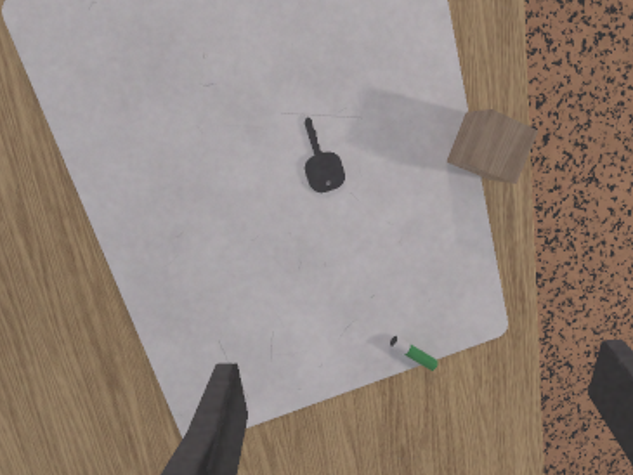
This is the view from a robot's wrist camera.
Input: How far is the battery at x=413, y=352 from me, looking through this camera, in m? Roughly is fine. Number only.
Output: 0.38
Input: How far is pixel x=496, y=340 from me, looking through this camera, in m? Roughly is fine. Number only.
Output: 0.41
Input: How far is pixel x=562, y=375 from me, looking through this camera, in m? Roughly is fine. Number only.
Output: 1.18
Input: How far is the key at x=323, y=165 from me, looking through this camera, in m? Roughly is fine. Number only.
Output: 0.35
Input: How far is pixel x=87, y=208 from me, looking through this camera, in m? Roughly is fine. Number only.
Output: 0.34
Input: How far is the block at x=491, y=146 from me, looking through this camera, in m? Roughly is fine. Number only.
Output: 0.33
